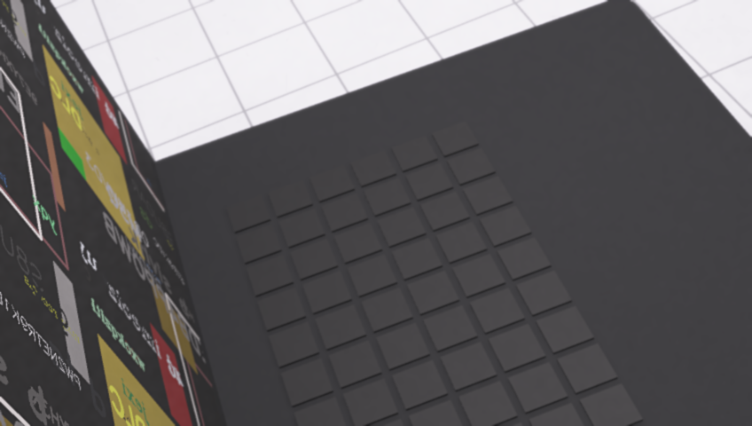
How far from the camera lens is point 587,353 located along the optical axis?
41.5 centimetres

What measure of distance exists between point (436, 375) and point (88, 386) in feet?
0.546

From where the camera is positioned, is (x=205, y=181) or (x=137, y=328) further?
(x=205, y=181)

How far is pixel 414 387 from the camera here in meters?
0.418

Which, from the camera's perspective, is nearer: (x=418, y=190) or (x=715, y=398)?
(x=715, y=398)

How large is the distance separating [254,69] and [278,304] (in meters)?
0.167

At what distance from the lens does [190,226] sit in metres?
0.496

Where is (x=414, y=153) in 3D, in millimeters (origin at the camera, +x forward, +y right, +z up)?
(500, 17, 25)

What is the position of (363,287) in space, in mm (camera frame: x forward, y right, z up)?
(455, -5, -29)

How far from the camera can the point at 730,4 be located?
0.550m

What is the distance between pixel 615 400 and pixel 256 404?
0.426 ft

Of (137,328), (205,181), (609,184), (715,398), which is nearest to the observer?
(137,328)

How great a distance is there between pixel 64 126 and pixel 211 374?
0.112m

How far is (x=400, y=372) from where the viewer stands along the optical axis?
0.424 m

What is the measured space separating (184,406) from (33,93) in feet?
0.359

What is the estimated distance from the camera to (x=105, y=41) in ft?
2.037

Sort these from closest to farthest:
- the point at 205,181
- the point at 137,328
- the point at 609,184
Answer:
the point at 137,328 < the point at 609,184 < the point at 205,181

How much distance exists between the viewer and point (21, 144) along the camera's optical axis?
322 mm

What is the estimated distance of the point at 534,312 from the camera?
431 mm

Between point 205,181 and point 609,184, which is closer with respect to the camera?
point 609,184

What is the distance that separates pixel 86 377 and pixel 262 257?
19.5cm

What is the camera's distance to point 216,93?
0.574 metres

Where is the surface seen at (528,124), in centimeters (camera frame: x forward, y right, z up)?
(50.1, 6.6, 3.8)
